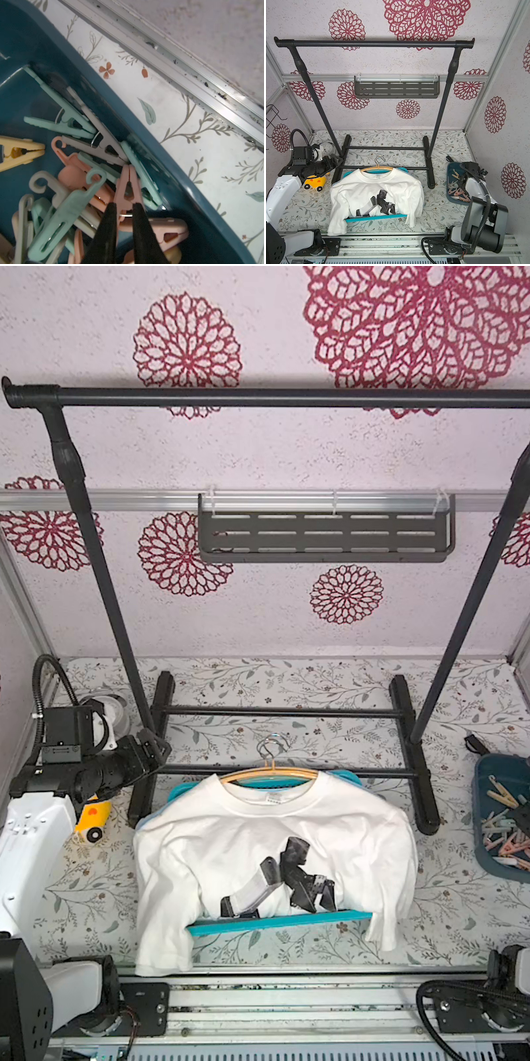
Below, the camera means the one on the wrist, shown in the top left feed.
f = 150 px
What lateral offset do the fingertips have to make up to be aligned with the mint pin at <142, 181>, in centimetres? right: 1.3
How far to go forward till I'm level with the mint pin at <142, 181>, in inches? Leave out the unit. 1.1
